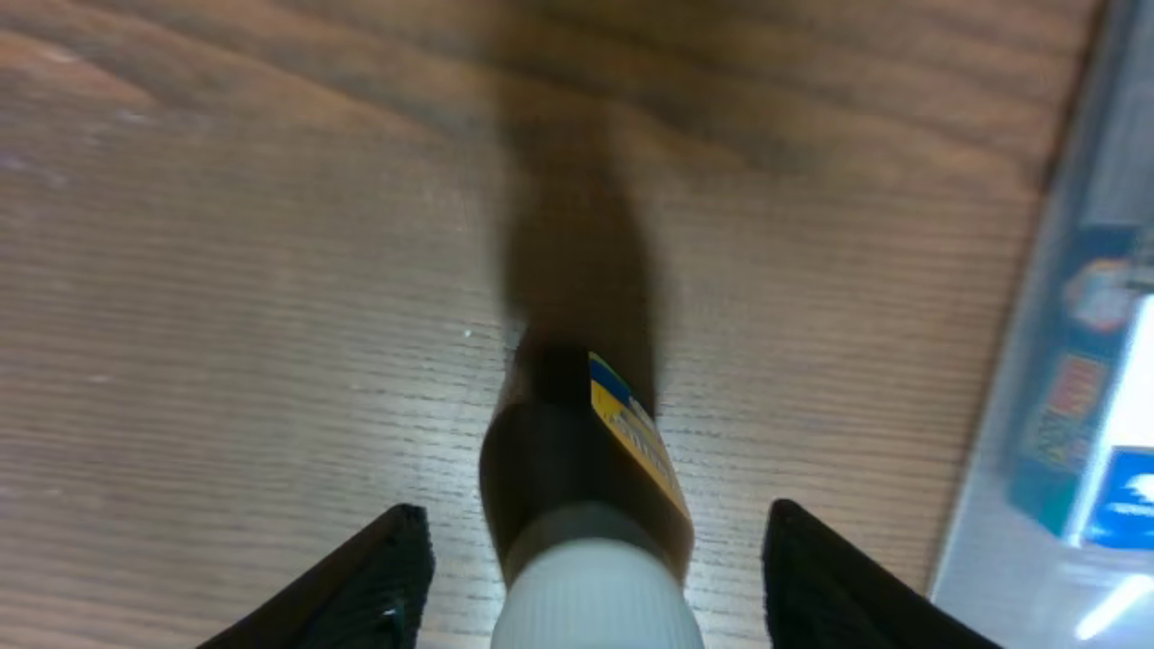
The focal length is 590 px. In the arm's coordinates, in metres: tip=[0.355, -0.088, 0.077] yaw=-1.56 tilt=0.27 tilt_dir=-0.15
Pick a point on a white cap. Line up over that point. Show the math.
White cap: pixel (595, 594)
Spot straight below the gripper: (575, 532)
Gap right in the picture ≈ 0.002 m
Gap up in the picture ≈ 0.002 m
Picture right, in the arm's axes = (cos(yaw), sin(yaw)) = (cos(-1.56), sin(-1.56)) = (0.011, -1.000)
Picture up, in the arm's axes = (-sin(yaw), cos(yaw)) = (1.000, 0.011)
Move = gap right × picture right + gap up × picture up = 0.002 × (0.011, -1.000) + 0.002 × (1.000, 0.011) = (0.002, -0.002) m
Goal = tip + move = (0.355, -0.088) + (0.002, -0.002) = (0.357, -0.090) m
Distance to move = √(0.002² + (-0.002)²) = 0.003 m
Lined up already (within 0.02 m)? 0.003 < 0.02, so yes
